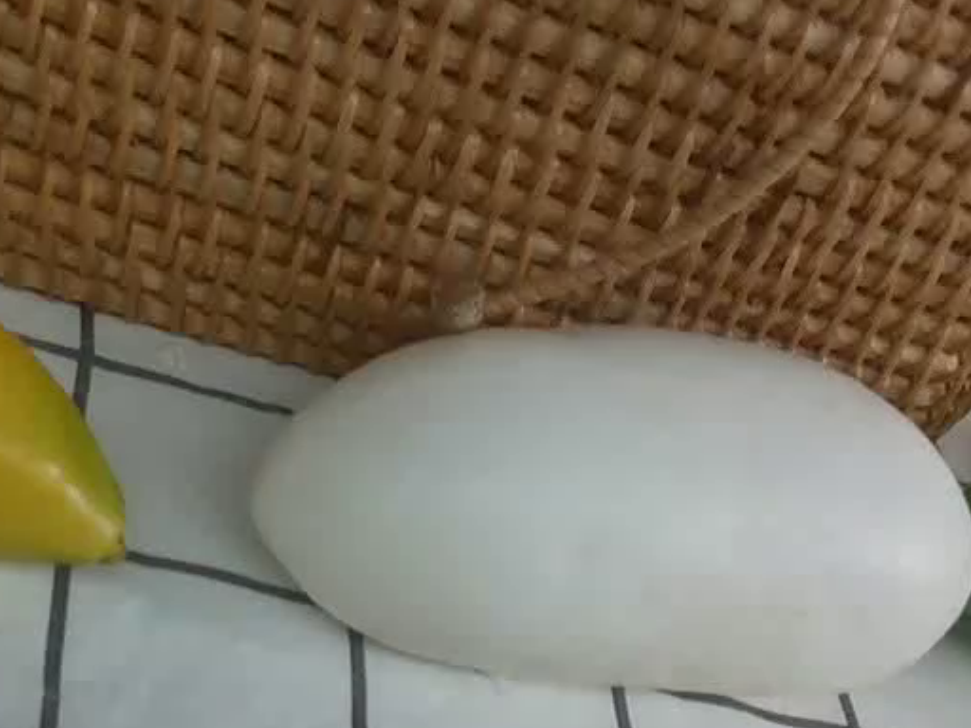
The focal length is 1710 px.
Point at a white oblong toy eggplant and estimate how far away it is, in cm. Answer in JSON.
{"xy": [619, 507], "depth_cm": 26.3}
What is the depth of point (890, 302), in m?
0.290
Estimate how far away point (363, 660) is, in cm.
28.0
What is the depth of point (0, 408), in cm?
24.3
